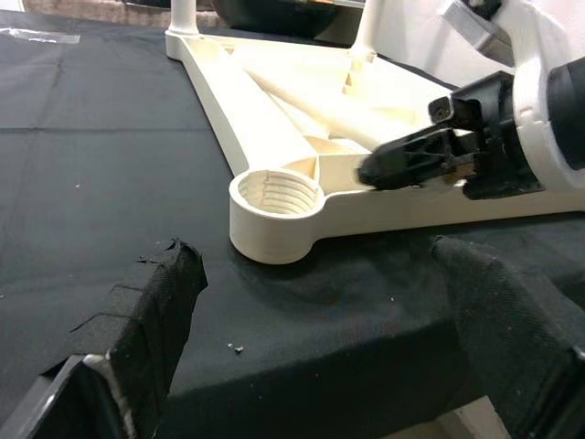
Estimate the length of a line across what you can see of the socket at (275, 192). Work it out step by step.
True size ≈ 5.1 cm
Edges: (236, 188), (322, 197)
Apparent size = √((322 - 236)² + (197 - 188)²) = 86 px
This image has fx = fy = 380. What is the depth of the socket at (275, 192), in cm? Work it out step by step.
Depth = focal length · true size / apparent size = 380 · 5.1 / 86 = 22.5 cm
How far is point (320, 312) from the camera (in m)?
0.193
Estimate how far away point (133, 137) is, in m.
0.318
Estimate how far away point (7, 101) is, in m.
0.331
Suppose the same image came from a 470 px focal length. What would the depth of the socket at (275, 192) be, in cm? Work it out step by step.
Depth = focal length · true size / apparent size = 470 · 5.1 / 86 = 27.9 cm
